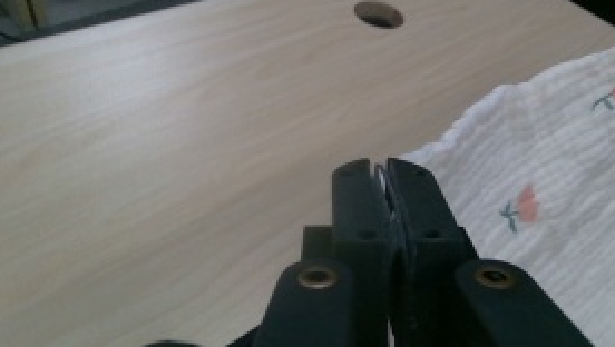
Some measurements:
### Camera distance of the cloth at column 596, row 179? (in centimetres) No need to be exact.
24 centimetres

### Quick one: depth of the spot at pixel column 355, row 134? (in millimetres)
340 millimetres

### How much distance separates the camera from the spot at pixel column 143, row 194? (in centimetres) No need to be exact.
28 centimetres

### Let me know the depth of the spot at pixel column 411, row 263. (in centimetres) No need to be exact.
8 centimetres

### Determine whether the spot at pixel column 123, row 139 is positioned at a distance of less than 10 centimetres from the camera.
no

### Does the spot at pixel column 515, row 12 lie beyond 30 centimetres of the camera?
yes

